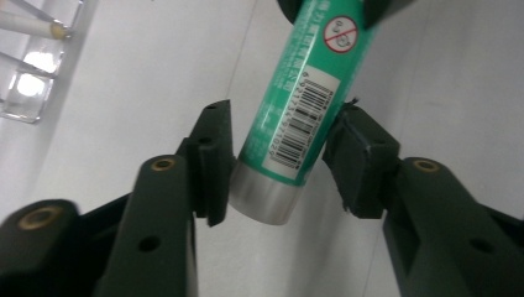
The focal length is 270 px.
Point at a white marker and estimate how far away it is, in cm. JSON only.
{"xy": [15, 22], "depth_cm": 19.2}
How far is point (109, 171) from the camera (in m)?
0.18
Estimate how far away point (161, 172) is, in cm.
6.6
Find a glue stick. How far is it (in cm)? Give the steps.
Position in the image: (330, 38)
Edge pixels: (265, 92), (333, 120)
Size in pixels = √((333 - 265)² + (120 - 92)²) = 74 px
Real size ≈ 2.1 cm
Depth = focal length · real size / size in pixels = 270 · 2.1 / 74 = 7.7 cm
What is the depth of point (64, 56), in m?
0.22
